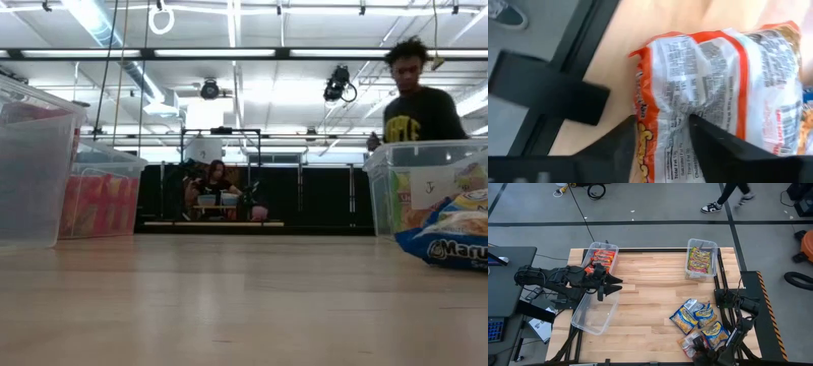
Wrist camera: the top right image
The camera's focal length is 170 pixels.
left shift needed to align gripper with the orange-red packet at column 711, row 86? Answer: Nope.
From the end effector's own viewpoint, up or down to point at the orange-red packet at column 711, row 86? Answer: up
